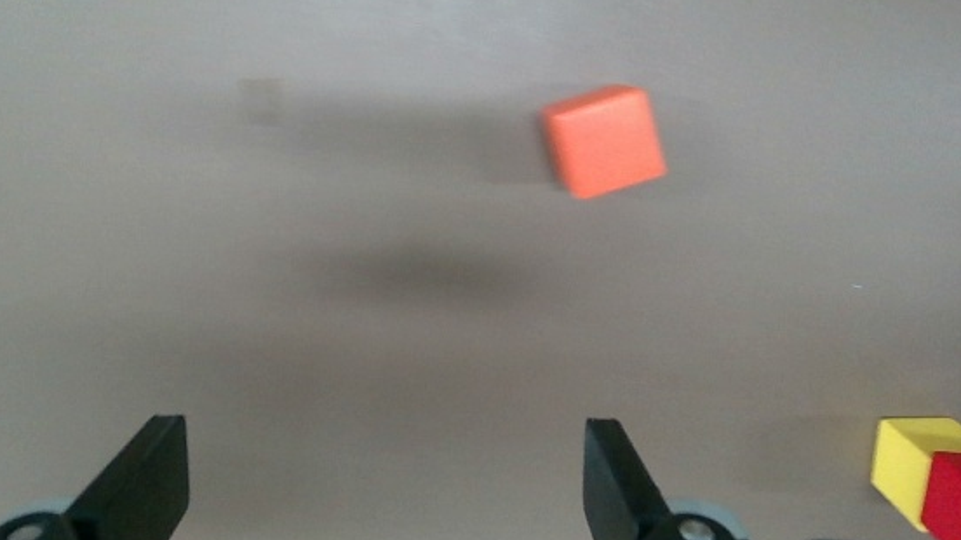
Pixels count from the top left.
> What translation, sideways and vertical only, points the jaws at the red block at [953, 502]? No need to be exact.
About 31 cm right and 14 cm down.
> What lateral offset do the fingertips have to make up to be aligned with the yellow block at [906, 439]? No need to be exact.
Probably 31 cm right.
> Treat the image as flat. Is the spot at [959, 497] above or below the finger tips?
In the image, the spot at [959, 497] is below the finger tips.
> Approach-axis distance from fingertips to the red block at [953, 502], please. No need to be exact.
Estimated 21 cm.
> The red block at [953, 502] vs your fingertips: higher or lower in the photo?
In the photo, the red block at [953, 502] appears lower than the fingertips.
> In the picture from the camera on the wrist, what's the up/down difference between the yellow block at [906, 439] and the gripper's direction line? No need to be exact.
Approximately 13 cm down.
